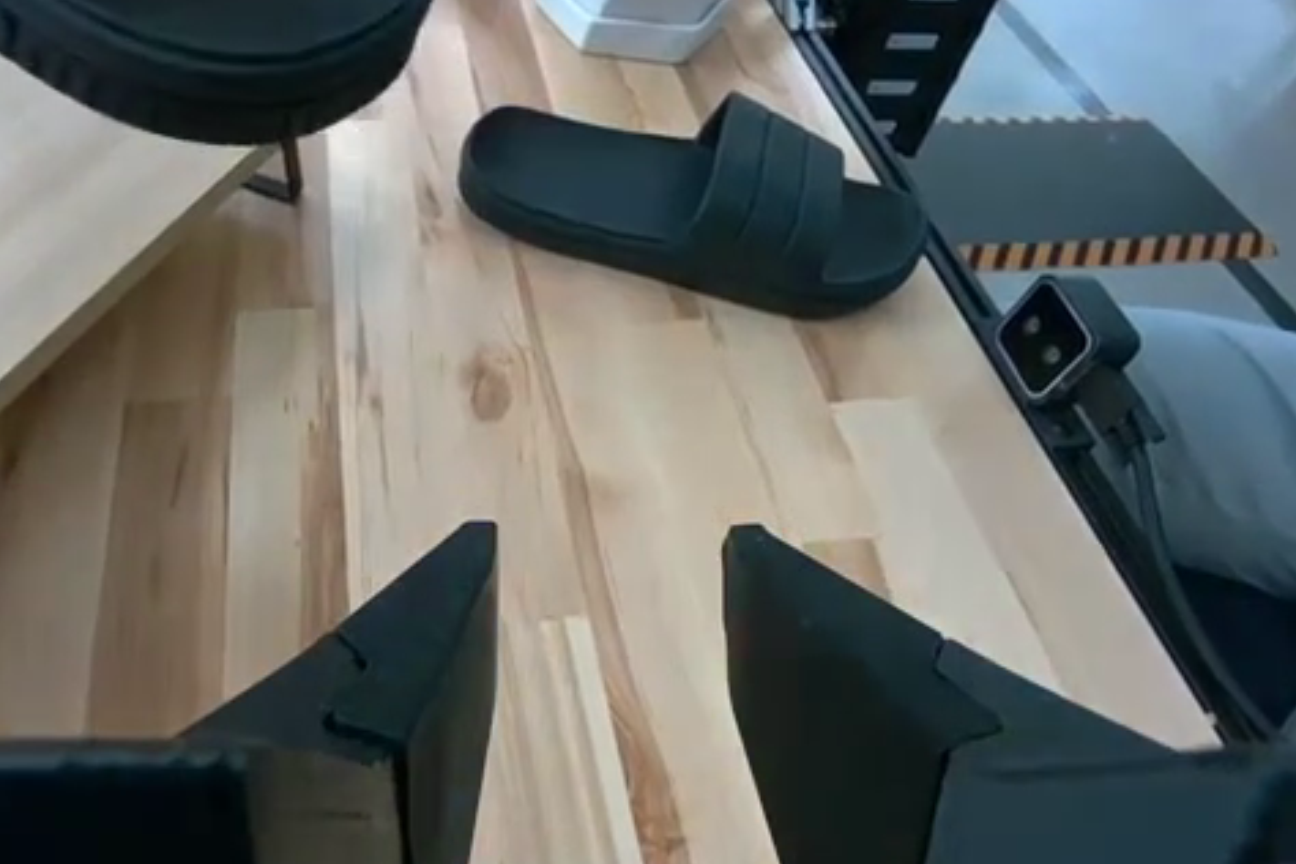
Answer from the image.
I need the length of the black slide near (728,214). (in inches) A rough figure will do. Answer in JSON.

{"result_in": 9}

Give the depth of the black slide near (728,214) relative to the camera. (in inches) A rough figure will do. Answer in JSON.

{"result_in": 17}

